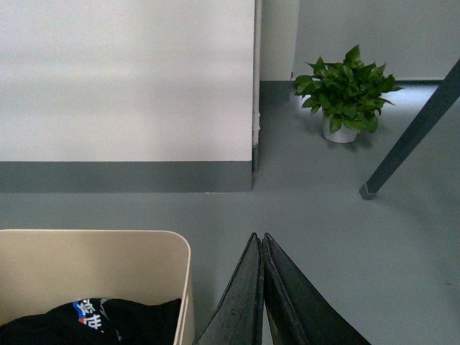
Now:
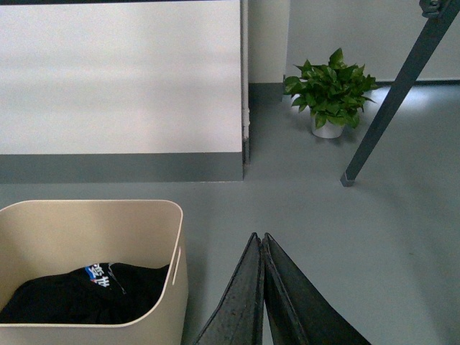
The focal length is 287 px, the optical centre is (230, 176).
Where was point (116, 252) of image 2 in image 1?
[110, 286]
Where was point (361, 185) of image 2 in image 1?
[383, 198]
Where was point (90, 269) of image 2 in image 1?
[79, 305]
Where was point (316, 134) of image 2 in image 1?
[329, 138]
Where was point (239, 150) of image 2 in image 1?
[249, 159]
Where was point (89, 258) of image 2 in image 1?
[78, 292]
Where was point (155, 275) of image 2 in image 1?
[155, 317]
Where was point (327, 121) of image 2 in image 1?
[342, 125]
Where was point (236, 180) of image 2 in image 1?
[244, 190]
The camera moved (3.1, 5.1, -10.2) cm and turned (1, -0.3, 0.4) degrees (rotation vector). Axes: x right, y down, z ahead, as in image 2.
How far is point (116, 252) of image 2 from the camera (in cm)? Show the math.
Same point in image 1: (110, 286)
Lens distortion: small
Corrected for the turn = (110, 286) rotated by (-1, 0.3, -0.4) degrees = (112, 292)
Shift in y = 292 - 252 = 40 px
Pixels from centre = 292 - 176 = 116 px
Depth = (focal length · move down - pixels from centre · move ahead) / shift = (287 · 5.1 - 116 · (-10.2)) / 40 = (1463.7 - (-1183.2)) / 40 = 2646.9 / 40 = 66.2 cm
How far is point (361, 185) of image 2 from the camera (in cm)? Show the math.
Same point in image 1: (383, 198)
Lens distortion: small
Corrected for the turn = (383, 198) rotated by (-1, 0.3, -0.4) degrees = (385, 202)
Shift in x = 385 - 361 = 24 px
Pixels from centre = 385 - 230 = 155 px
Depth = (focal length · move right - pixels from centre · move ahead) / shift = (287 · 3.1 - 155 · (-10.2)) / 24 = (889.7 - (-1581)) / 24 = 2470.7 / 24 = 102.9 cm
